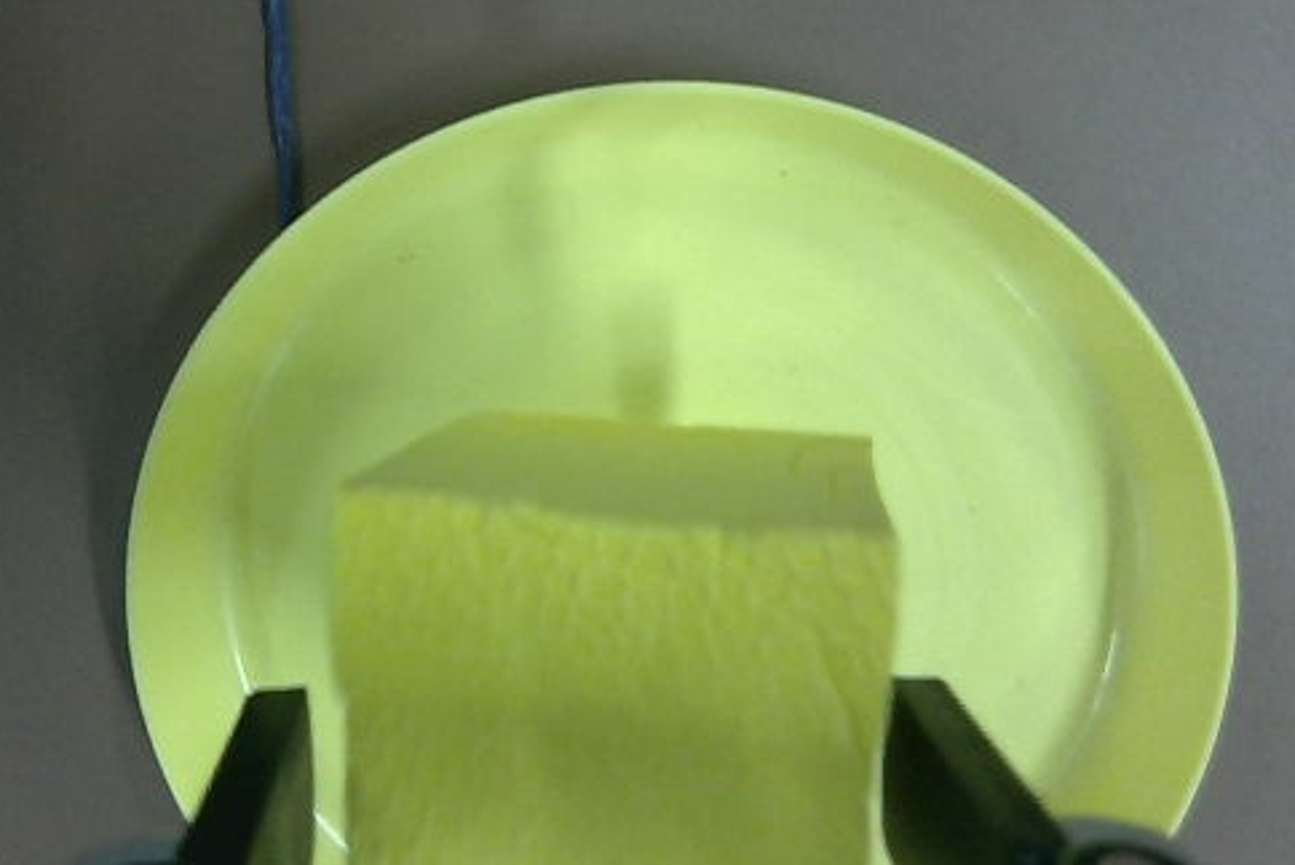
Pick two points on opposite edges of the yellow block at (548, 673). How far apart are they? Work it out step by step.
True size ≈ 6.6 cm
Edges: (338, 673), (889, 673)
Size in the image = 889 - 338 = 551 px
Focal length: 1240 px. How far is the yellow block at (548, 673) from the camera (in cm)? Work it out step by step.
Depth = focal length · true size / size in the image = 1240 · 6.6 / 551 = 14.9 cm
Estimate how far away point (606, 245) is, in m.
0.212
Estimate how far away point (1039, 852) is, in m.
0.118
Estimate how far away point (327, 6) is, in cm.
21.5
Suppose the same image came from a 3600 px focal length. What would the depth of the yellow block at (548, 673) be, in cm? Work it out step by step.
Depth = focal length · true size / size in the image = 3600 · 6.6 / 551 = 43.1 cm
